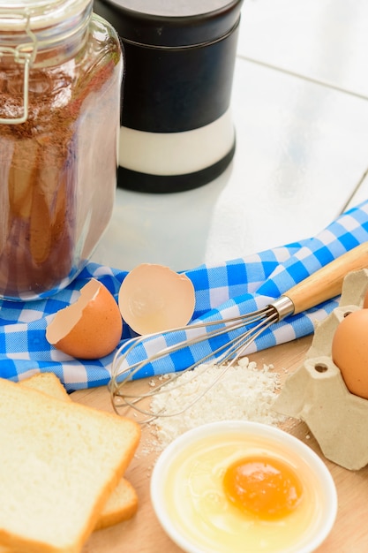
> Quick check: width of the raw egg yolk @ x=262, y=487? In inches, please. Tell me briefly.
The true width of the raw egg yolk @ x=262, y=487 is 1.6 in.
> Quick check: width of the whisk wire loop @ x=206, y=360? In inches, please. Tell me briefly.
The true width of the whisk wire loop @ x=206, y=360 is 1.6 in.
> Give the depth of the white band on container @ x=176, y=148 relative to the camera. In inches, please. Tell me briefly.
In camera coordinates, the white band on container @ x=176, y=148 has a depth of 33.6 in.
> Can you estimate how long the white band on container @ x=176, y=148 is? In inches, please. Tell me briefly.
The object referred to as the white band on container @ x=176, y=148 is roughly 3.0 in long.
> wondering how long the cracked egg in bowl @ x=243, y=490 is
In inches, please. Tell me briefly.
Judging from the image, the cracked egg in bowl @ x=243, y=490 is about 3.8 in long.
